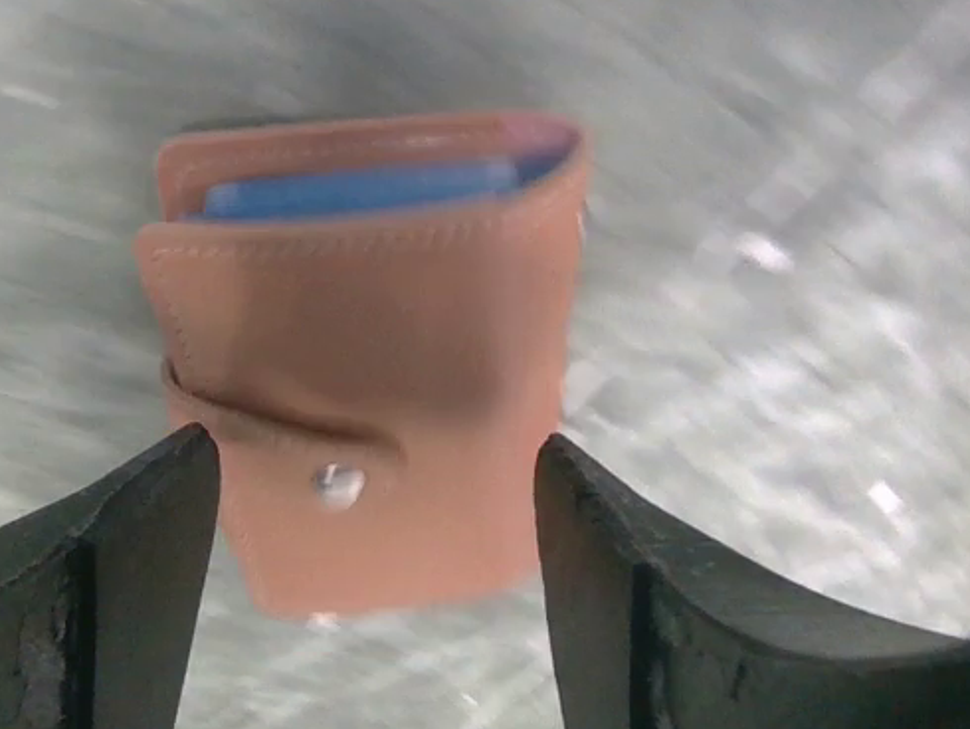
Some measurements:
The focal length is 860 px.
Robot self-check: advance 1 centimetre in gripper direction; still short of the light blue credit card?
A: No
B: Yes

B

Along the gripper's pointing direction, how far is the fingertip plane from the card holder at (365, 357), in cm? Round it.

1 centimetre

